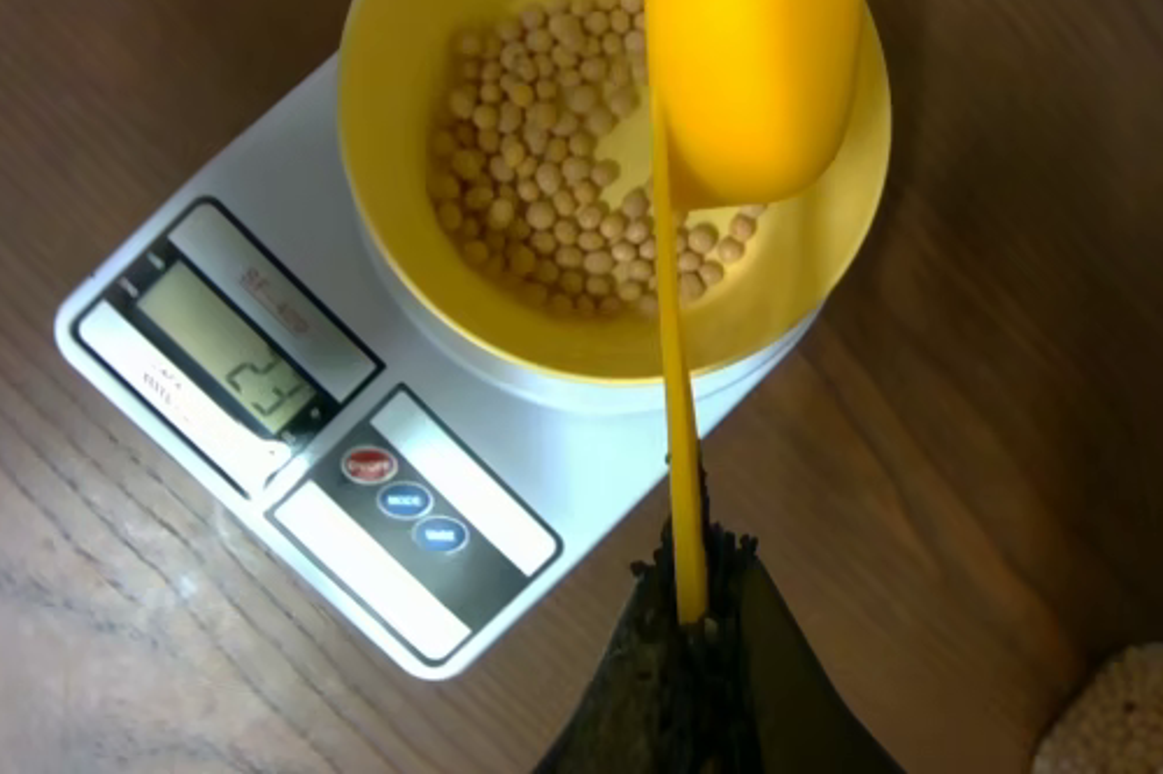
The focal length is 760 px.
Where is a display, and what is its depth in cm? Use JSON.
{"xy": [187, 310], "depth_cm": 20.5}
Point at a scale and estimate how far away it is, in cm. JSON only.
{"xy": [431, 470], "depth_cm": 21.5}
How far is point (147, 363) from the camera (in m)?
0.205
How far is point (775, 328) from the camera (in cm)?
16.7
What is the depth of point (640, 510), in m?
0.246
